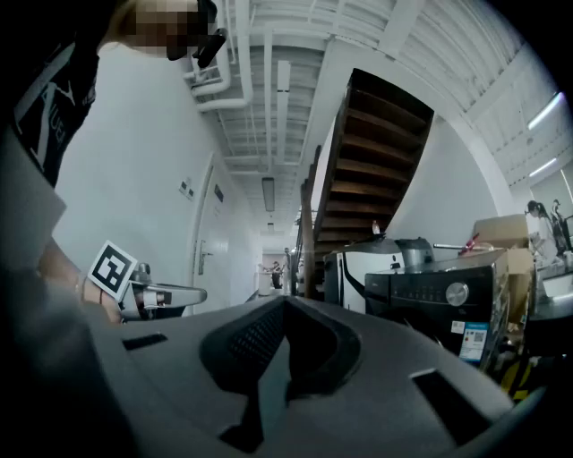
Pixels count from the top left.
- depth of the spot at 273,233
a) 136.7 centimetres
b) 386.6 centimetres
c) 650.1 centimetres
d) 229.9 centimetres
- b) 386.6 centimetres
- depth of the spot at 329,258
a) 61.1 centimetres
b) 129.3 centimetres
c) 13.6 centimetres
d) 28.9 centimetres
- b) 129.3 centimetres
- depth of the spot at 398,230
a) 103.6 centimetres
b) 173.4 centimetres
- b) 173.4 centimetres
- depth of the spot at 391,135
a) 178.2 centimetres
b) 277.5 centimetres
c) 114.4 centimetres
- c) 114.4 centimetres
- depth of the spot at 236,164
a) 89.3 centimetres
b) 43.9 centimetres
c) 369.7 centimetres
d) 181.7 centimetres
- d) 181.7 centimetres
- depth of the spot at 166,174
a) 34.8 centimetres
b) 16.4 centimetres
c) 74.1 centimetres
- c) 74.1 centimetres
